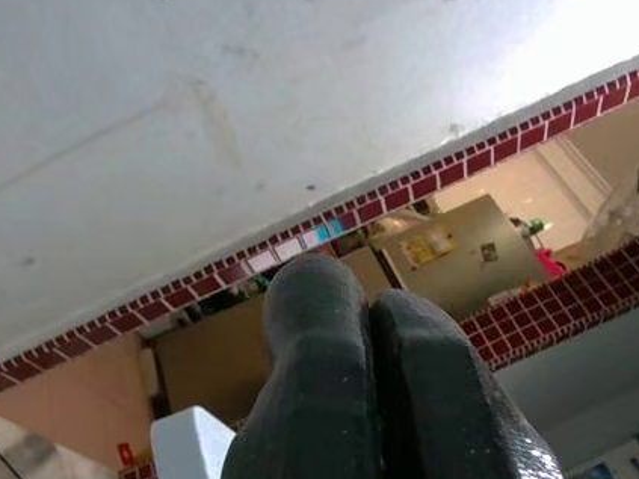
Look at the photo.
- i need the depth for pixel [363, 411]
[mm] Answer in JSON.
- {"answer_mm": 62}
- Is the camera more than 600mm away from pixel [484, 145]? Answer in JSON.
- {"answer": true}
- Find the depth of pixel [512, 446]. [mm] Answer in JSON.
- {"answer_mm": 61}
- how far away is pixel [268, 183] from the camera in this shot
[mm] Answer in JSON.
- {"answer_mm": 926}
- What's the depth to pixel [361, 112] (mm)? Answer in JSON.
- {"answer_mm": 893}
- Roughly how far is pixel [512, 446] from pixel [242, 67] in the actual scene (mm)? Answer in JSON.
- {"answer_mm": 789}
- the depth at pixel [242, 67] (mm)? Answer in JSON.
- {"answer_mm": 801}
